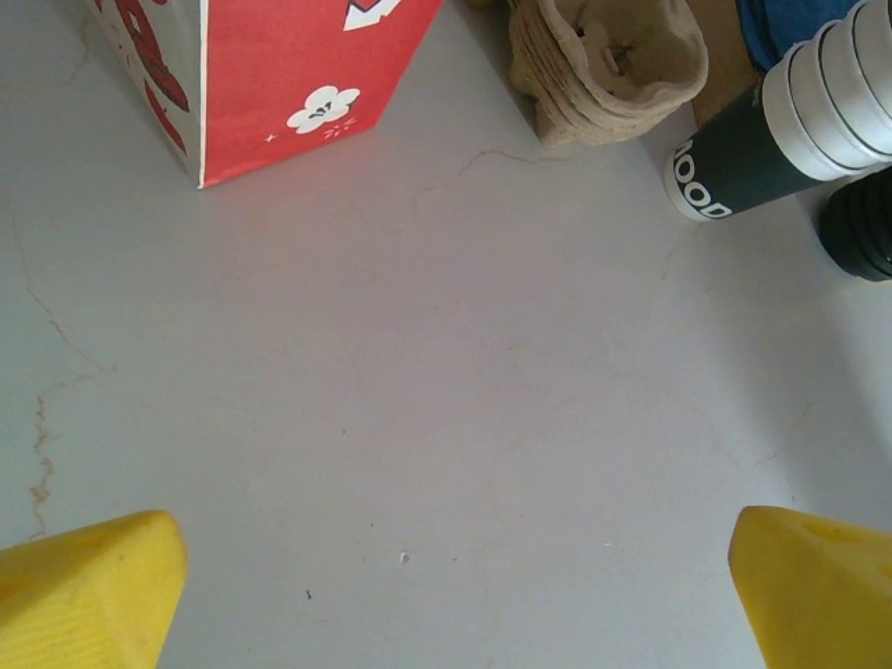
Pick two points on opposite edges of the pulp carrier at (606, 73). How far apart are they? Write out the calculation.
Actual size ≈ 12.2 cm
Edges: (509, 73), (707, 73)
Size in the image = 707 − 509 = 198 px
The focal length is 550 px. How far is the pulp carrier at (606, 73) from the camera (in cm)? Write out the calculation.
Depth = focal length × actual size / size in the image = 550 × 12.2 / 198 = 33.9 cm
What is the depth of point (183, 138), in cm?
24.8
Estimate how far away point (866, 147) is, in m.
0.309
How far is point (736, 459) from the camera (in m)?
0.384
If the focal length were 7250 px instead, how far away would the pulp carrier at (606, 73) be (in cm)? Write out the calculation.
Depth = focal length × actual size / size in the image = 7250 × 12.2 / 198 = 446.7 cm
